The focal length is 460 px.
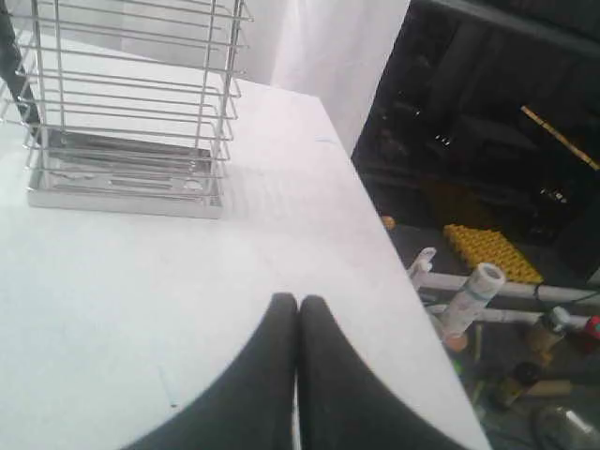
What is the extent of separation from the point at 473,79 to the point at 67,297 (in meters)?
2.070

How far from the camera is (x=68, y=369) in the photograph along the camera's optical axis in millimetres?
284

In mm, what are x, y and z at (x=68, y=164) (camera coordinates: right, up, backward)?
(-220, 37, -446)

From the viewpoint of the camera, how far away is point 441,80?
2.059 m

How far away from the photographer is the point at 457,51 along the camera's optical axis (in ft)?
6.490

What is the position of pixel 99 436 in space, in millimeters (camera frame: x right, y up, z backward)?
(-110, -128, -257)

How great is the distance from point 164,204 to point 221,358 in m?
0.174

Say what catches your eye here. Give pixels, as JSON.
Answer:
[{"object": "white tube", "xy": [473, 295]}, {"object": "holder", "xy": [132, 112]}, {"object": "yellow crate", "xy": [487, 247]}]

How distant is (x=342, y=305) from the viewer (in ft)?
1.296

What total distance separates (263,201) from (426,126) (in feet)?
6.012

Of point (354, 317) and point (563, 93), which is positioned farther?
point (563, 93)

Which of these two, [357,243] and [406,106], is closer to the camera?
[357,243]

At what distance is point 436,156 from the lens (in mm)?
2219

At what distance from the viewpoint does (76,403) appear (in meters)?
0.268

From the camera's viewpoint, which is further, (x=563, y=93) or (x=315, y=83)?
(x=563, y=93)

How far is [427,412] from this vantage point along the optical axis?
32.9cm

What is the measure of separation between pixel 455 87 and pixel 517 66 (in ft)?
0.889

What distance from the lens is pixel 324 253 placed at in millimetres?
447
